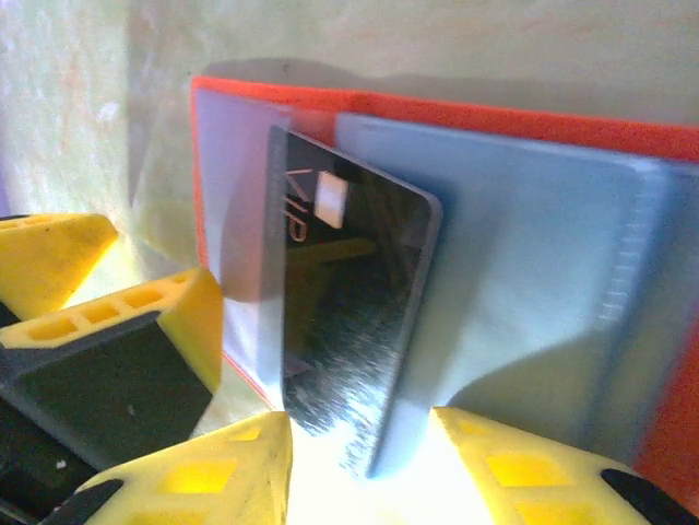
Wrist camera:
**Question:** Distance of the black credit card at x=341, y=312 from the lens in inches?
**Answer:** 4.2 inches

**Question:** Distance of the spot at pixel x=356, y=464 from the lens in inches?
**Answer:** 4.8 inches

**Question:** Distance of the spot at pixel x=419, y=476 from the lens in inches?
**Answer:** 4.3 inches

